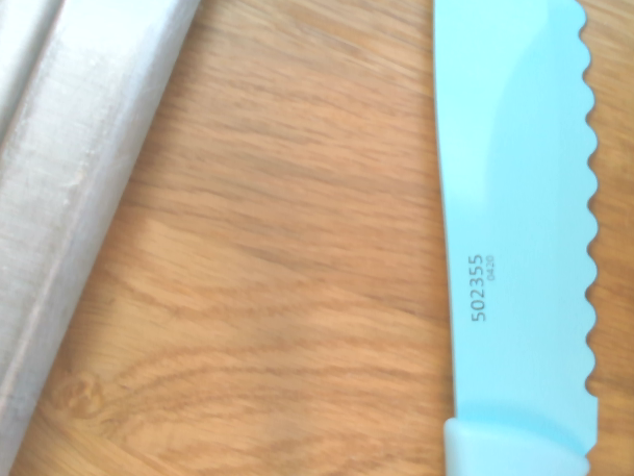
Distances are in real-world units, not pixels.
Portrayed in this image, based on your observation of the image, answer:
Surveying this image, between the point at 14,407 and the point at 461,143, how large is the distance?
0.110m

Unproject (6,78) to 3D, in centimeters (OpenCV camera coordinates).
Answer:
(-6.6, -3.4, 13.6)

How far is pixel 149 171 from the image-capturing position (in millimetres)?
142

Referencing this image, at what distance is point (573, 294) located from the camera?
143 millimetres

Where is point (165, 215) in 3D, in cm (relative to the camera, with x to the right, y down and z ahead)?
(-3.4, -0.5, 14.2)

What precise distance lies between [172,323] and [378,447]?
5.4cm

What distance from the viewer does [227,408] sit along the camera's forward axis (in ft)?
0.467

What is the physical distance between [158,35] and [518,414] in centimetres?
11.3

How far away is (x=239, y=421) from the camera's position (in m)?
0.142

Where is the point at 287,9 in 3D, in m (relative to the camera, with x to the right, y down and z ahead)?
(-0.007, -0.052, 0.145)

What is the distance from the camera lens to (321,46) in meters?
0.145

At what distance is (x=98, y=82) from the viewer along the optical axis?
13.5cm

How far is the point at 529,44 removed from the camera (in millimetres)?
144

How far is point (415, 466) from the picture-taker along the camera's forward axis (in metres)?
0.145

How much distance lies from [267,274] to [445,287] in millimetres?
41

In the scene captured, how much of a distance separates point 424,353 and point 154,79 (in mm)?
86

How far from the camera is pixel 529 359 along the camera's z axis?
14.0 centimetres

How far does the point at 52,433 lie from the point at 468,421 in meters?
0.090
